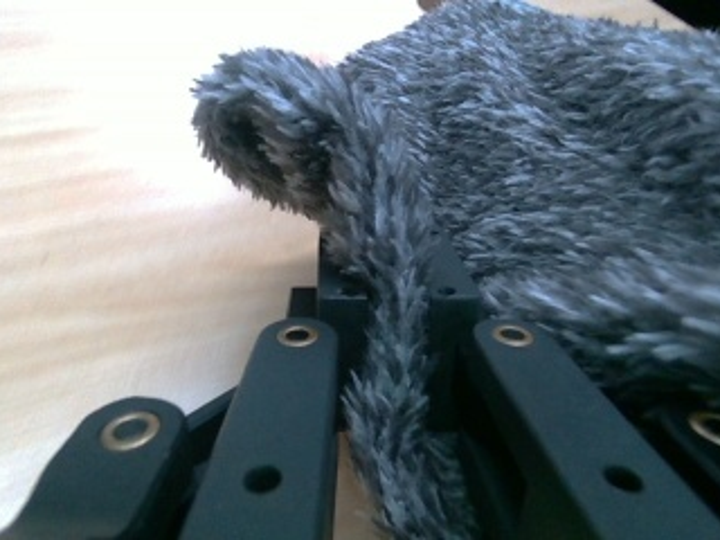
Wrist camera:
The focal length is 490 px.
Prompt: Tell me by how much pixel (136, 118) is farther from the camera than pixel (102, 421).
1. 14 inches
2. 10 inches
3. 5 inches
4. 7 inches
Response: 4. 7 inches

Prompt: Please estimate how far pixel (343, 262) lies from pixel (502, 183).
1. 1 inch
2. 3 inches
Response: 2. 3 inches

Prompt: Which is further into the scene, pixel (469, 86) or pixel (599, 174)?
1. pixel (469, 86)
2. pixel (599, 174)
Response: 1. pixel (469, 86)

Prompt: Checking: how far is pixel (502, 183) from my camera right now? No need to be exact.
Response: 6 inches.

Prompt: Measure pixel (136, 118) to pixel (599, 174), straight line.
1. 3 inches
2. 8 inches
3. 5 inches
Response: 2. 8 inches

Prompt: Could you estimate how far pixel (343, 262) is from the camera?
1. 4 inches
2. 6 inches
3. 2 inches
Response: 1. 4 inches

Prompt: Distance of pixel (10, 160) from the lens?
1. 17 inches
2. 8 inches
3. 4 inches
Response: 2. 8 inches

